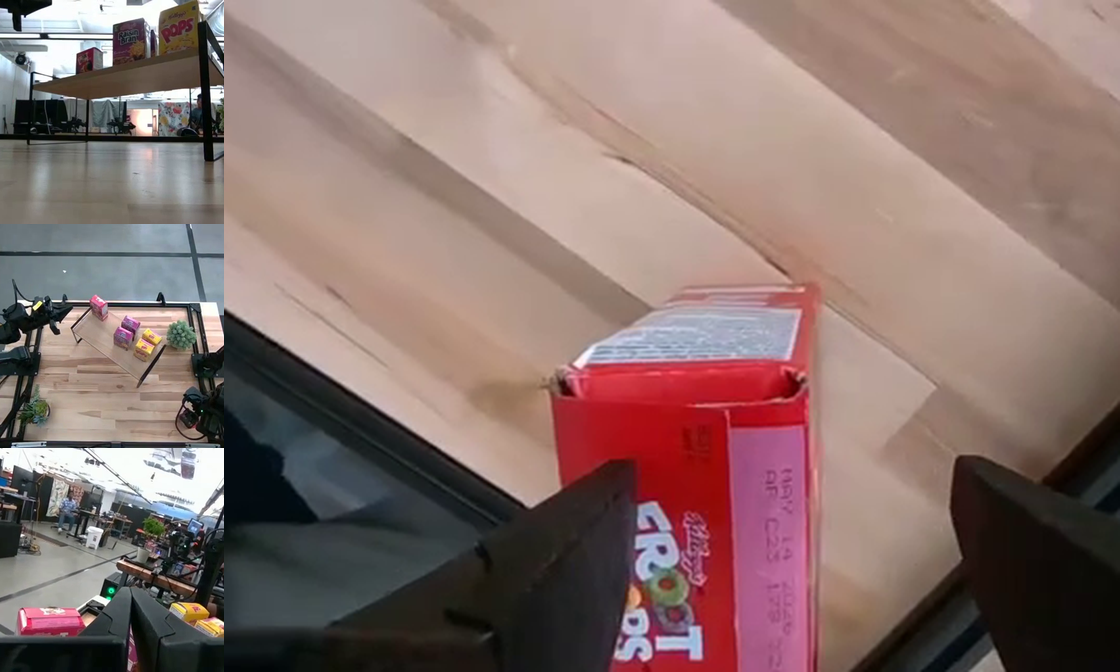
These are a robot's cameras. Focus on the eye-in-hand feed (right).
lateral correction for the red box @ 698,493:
Left
